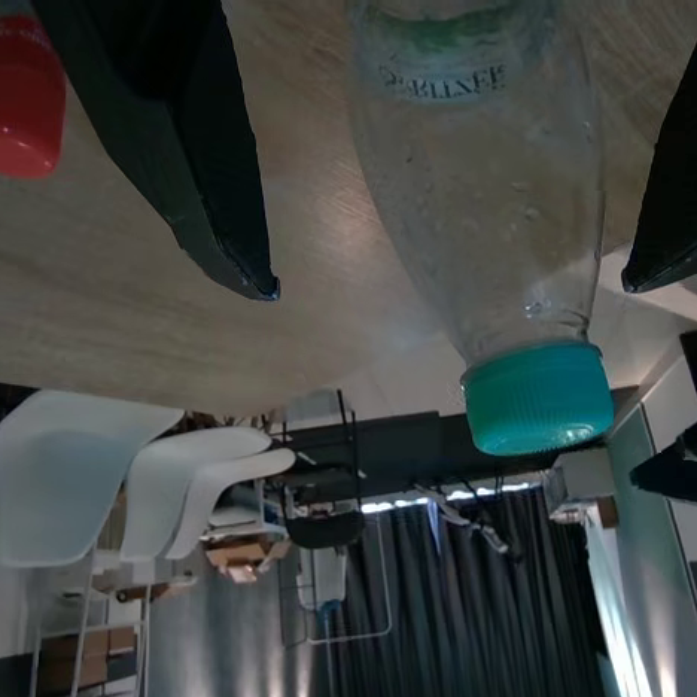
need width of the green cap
approximately 1.6 cm
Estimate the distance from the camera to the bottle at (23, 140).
approximately 19.1 cm
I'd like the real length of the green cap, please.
approximately 2.4 cm
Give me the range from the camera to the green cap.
approximately 9.4 cm
